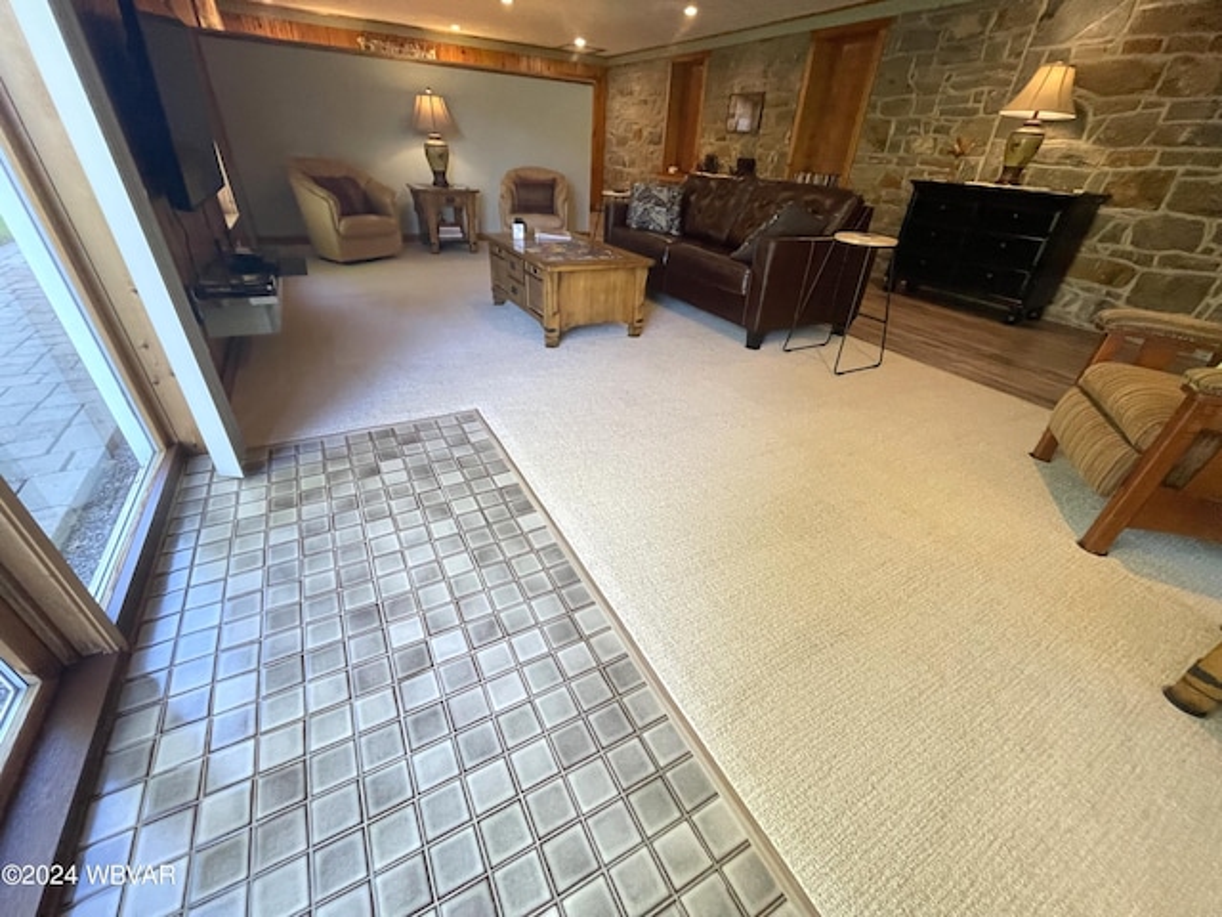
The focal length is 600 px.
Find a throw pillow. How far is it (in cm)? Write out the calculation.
Location: (781, 226)
Endpoints: (730, 253), (821, 214)
Apparent span = sqrt((821 - 730)^2 + (253 - 214)^2) = 99 px
Real span: about 48.2 cm
Distance = focal length * real span / apparent span = 600 * 48.2 / 99 = 292.1 cm
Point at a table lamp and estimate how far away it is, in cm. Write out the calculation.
Location: (1035, 113)
Endpoints: (1001, 184), (1062, 63)
Apparent span = sqrt((1062 - 1001)^2 + (184 - 63)^2) = 136 px
Real span: about 74.2 cm
Distance = focal length * real span / apparent span = 600 * 74.2 / 136 = 327.4 cm
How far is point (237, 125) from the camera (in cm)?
418.3
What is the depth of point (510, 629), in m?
1.564
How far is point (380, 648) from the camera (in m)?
1.507
